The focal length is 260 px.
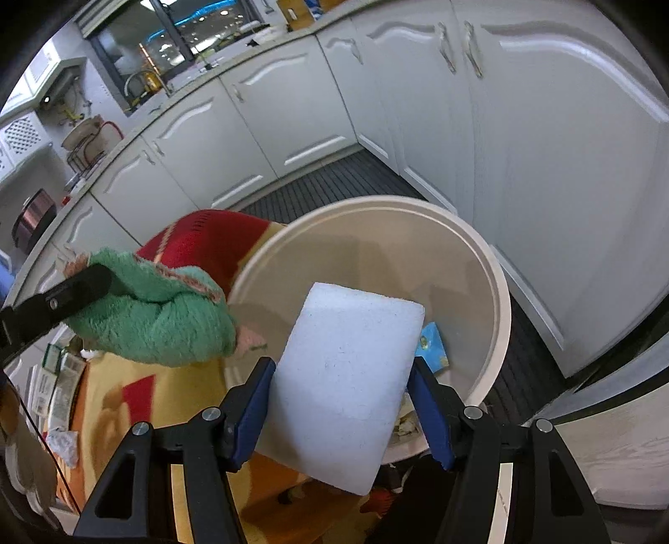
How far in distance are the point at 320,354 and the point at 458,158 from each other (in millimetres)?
588

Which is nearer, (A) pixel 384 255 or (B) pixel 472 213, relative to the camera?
(A) pixel 384 255

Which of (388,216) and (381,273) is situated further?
(381,273)

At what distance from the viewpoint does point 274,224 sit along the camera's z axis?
0.404m

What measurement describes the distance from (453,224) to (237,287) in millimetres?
228

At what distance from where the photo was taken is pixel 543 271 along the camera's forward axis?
38.0 cm

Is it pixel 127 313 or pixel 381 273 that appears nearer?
pixel 127 313

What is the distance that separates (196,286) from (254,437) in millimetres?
84

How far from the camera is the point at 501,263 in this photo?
20.23 inches

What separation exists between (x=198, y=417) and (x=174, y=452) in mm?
15

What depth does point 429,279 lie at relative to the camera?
31.8cm

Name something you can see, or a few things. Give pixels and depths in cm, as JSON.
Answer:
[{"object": "green rag", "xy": [167, 327], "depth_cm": 11.7}, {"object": "white foam block", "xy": [347, 377], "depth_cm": 10.1}, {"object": "blue wrapper", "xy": [433, 350], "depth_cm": 37.5}, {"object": "beige bin", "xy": [500, 310], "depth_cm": 16.3}]

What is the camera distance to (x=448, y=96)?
14.60 inches

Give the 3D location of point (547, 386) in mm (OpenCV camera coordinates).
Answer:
(486, 205, 421)

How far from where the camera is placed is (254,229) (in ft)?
1.157

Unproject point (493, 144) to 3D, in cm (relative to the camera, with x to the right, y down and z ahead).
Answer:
(28.7, -28.1, 34.6)

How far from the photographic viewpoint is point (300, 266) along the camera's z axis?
0.317 meters

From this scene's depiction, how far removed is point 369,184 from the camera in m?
1.023
